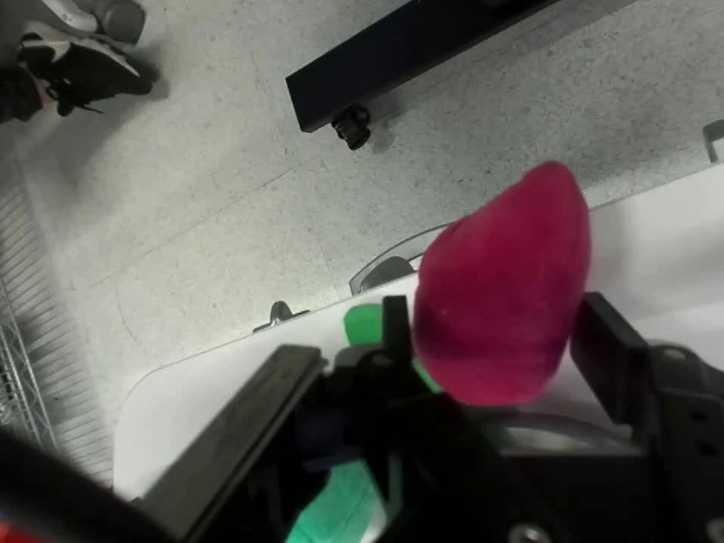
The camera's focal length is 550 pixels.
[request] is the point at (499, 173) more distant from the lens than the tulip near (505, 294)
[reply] yes
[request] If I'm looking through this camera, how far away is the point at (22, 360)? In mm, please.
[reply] 1178 millimeters
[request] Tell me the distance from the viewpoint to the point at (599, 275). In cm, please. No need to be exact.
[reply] 18 centimeters
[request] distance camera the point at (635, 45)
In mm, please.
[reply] 534 millimeters
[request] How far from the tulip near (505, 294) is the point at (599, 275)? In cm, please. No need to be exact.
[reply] 6 centimeters
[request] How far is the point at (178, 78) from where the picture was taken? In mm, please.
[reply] 880 millimeters
